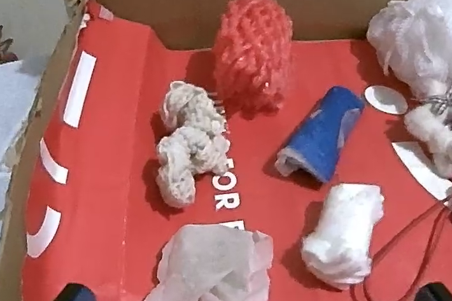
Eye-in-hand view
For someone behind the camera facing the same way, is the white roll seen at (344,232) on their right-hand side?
Yes
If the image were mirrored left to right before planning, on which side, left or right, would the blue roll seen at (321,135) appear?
Left
